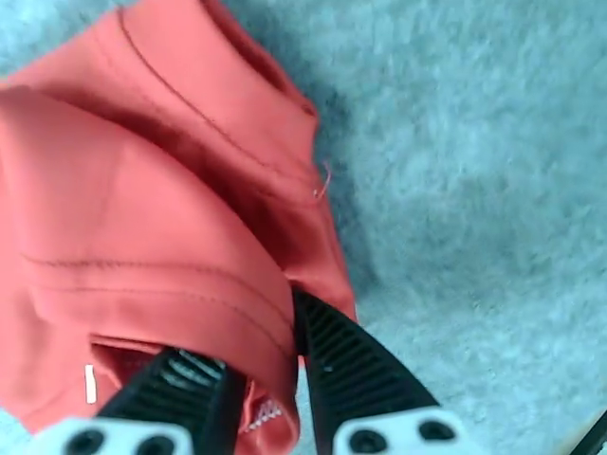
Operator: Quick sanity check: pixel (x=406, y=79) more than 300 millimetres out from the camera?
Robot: No.
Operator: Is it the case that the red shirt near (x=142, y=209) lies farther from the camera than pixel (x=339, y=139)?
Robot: No.
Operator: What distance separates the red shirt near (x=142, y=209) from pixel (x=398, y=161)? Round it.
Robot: ~8 centimetres.
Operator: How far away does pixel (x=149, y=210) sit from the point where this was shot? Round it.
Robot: ~11 centimetres.
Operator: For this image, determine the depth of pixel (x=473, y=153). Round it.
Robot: ~14 centimetres.
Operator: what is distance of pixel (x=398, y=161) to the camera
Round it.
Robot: ~14 centimetres.
